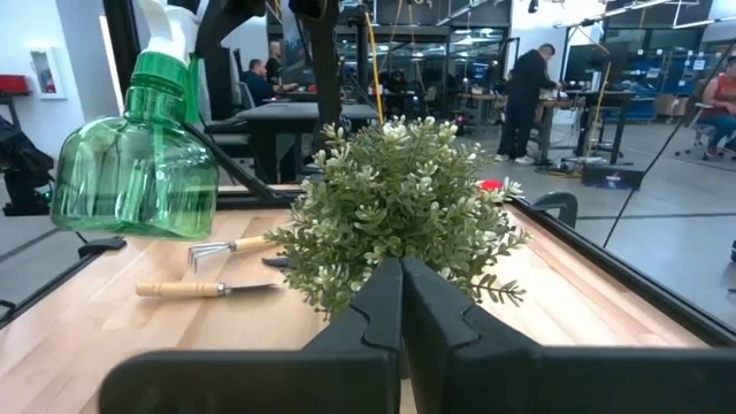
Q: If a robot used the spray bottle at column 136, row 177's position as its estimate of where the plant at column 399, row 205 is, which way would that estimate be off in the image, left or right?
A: Left.
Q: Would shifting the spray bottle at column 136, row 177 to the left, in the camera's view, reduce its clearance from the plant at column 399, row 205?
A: No.
